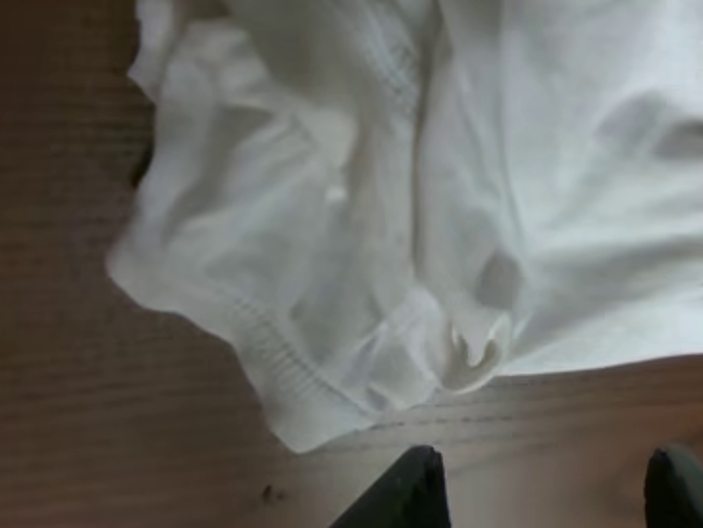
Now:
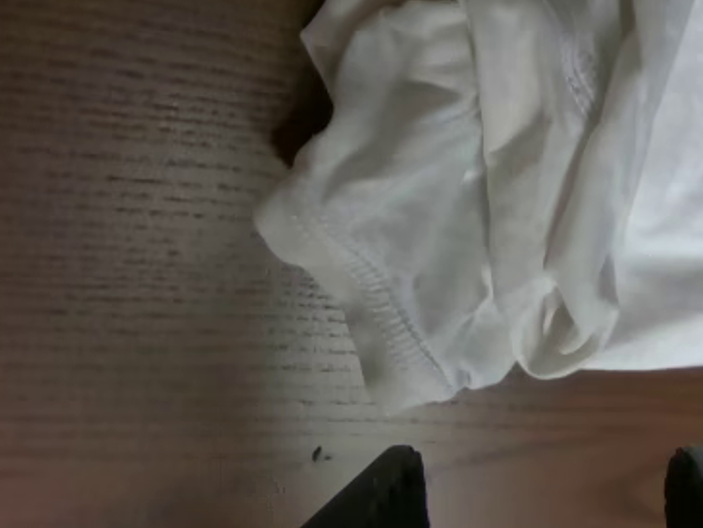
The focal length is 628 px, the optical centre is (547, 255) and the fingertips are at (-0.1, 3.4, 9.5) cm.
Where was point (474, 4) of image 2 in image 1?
[251, 17]
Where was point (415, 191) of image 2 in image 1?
[268, 219]
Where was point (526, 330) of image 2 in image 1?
[429, 346]
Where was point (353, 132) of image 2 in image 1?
[181, 168]
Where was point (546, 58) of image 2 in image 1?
[350, 61]
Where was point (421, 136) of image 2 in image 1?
[247, 161]
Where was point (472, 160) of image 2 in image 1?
[327, 178]
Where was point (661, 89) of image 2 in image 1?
[497, 74]
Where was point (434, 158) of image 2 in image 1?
[273, 182]
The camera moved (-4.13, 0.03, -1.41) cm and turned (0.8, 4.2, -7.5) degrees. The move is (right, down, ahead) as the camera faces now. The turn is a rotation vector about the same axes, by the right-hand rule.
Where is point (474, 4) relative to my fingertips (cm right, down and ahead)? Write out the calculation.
Same point in image 1: (251, 17)
Lens distortion: small
Without the rotation = (251, 17) rotated by (-0.8, -4.2, 7.5) degrees = (229, -22)
Parallax in x = 229 − 474 = -245 px
Pixels from centre = 229 − 547 = -318 px
Depth = (focal length × move right − pixels from centre × move ahead) ÷ parallax = (628 × (-4.13) − (-318) × (-1.41)) ÷ (-245) = (-2593.64 − 448.38) ÷ (-245) = -3042.02 ÷ (-245) = 12.4 cm
Right of the camera = (x − centre x) × depth ÷ focal length = (474 − 547) × 12.4 ÷ 628 = -1.4 cm
Down from the camera = (y − centre y) × depth ÷ focal length = (4 − 255) × 12.4 ÷ 628 = -5.0 cm
Offset = (right, down, depth) − fingertips = (-1.4, -5.0, 12.4) − (-0.1, 3.4, 9.5) = (-1.3, -8.4, 2.9) cm
Between the fingers? no
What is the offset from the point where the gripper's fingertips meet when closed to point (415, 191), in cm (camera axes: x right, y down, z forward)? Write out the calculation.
Same point in image 1: (268, 219)
Lens distortion: small
Without the rotation = (268, 219) rotated by (-0.8, -4.2, 7.5) degrees = (218, 186)
Parallax in x = 218 − 415 = -197 px
Pixels from centre = 218 − 547 = -329 px
Depth = (focal length × move right − pixels from centre × move ahead) ÷ parallax = (628 × (-4.13) − (-329) × (-1.41)) ÷ (-197) = (-2593.64 − 463.89) ÷ (-197) = -3057.53 ÷ (-197) = 15.5 cm
Right of the camera = (x − centre x) × depth ÷ focal length = (415 − 547) × 15.5 ÷ 628 = -3.3 cm
Down from the camera = (y − centre y) × depth ÷ focal length = (191 − 255) × 15.5 ÷ 628 = -1.6 cm
Offset = (right, down, depth) − fingertips = (-3.3, -1.6, 15.5) − (-0.1, 3.4, 9.5) = (-3.2, -5.0, 6.0) cm
Between the fingers? no
